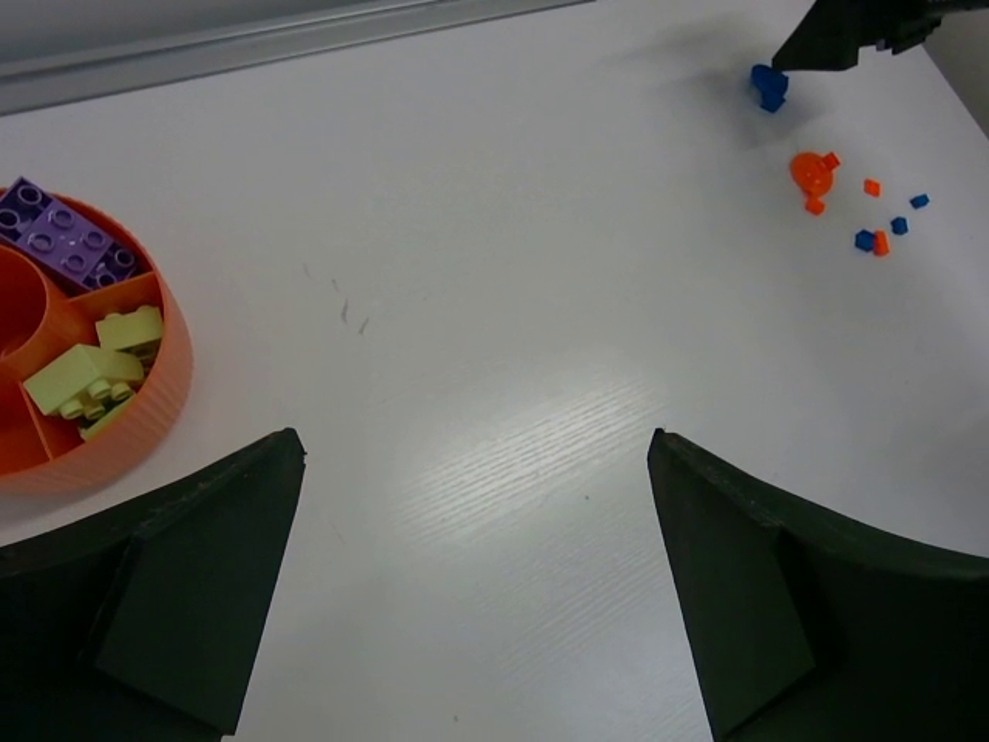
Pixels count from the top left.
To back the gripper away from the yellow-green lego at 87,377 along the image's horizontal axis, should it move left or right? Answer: right
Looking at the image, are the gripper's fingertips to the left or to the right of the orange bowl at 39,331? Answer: right
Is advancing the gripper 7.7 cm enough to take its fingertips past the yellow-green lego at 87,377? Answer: no
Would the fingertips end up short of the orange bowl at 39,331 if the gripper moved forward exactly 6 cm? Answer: yes
